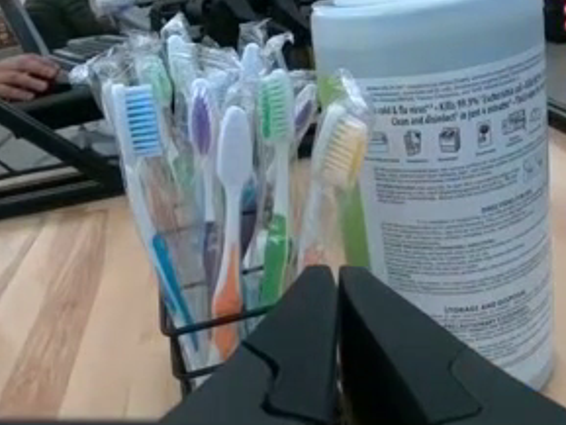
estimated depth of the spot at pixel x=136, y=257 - 58.4 cm
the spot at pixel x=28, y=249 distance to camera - 64.2 cm
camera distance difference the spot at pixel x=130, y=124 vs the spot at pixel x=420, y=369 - 18.4 cm
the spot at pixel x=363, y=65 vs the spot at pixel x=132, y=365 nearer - the spot at pixel x=363, y=65
